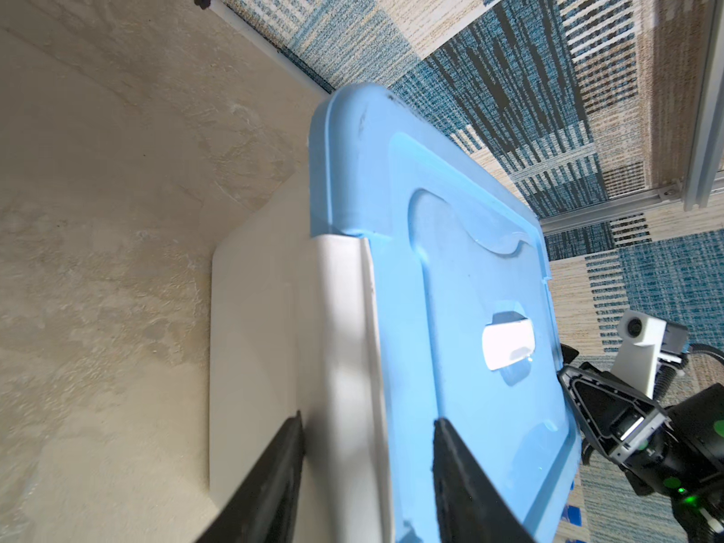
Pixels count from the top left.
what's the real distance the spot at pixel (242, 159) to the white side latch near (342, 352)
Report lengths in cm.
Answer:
24.8 cm
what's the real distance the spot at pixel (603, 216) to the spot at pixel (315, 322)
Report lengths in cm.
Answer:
81.5 cm
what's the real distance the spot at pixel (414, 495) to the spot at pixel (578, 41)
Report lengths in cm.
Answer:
48.3 cm
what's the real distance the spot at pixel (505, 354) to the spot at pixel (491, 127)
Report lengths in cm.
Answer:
41.2 cm
